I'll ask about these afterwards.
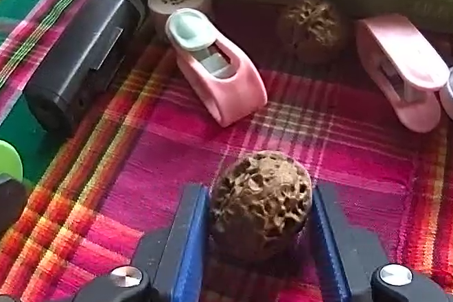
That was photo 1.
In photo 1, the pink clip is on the right.
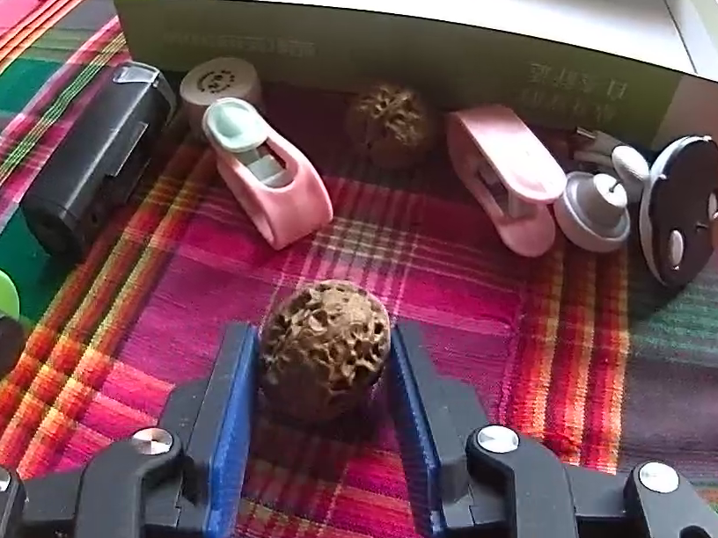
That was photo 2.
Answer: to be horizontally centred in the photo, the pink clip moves left.
